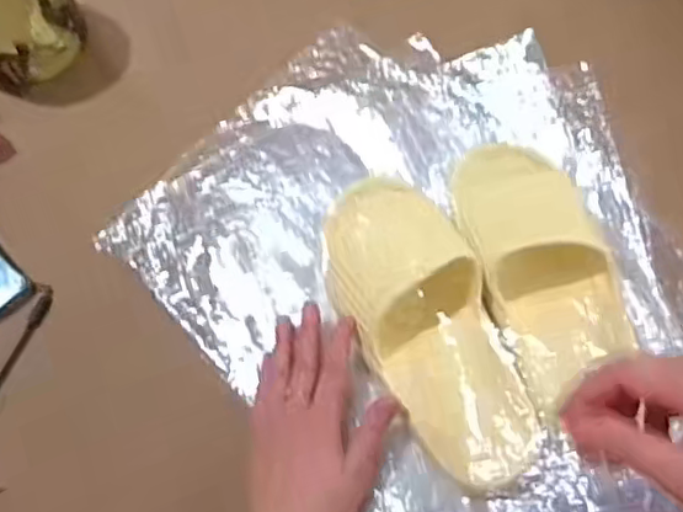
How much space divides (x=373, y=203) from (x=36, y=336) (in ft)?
0.974

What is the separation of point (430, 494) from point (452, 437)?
0.060 meters

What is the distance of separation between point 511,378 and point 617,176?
0.756 ft

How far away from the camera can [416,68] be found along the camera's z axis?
68.3cm

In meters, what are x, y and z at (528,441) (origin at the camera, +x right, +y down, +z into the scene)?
(0.120, 0.118, 0.459)

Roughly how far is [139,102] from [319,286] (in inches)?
10.93

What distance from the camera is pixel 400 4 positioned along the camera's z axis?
74.6cm

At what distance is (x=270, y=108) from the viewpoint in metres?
0.675

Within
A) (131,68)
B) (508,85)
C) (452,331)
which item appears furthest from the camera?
(131,68)

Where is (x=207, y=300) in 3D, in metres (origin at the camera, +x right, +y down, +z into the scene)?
(-0.106, 0.037, 0.620)

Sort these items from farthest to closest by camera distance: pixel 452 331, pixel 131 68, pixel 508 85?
1. pixel 131 68
2. pixel 508 85
3. pixel 452 331

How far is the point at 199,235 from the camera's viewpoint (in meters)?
0.644

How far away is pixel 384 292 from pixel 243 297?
0.132 m

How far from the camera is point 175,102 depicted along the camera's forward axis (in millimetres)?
747

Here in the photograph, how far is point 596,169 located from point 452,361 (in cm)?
23.1

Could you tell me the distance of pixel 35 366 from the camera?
0.629 metres

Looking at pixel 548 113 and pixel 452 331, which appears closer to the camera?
pixel 452 331

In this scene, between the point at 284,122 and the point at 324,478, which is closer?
the point at 324,478

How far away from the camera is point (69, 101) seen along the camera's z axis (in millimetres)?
733

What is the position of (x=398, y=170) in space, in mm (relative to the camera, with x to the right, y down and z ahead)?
(51, -74, 648)

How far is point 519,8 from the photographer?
27.94 inches

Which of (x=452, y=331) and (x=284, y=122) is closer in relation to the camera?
(x=452, y=331)

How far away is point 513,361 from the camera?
48.3 cm
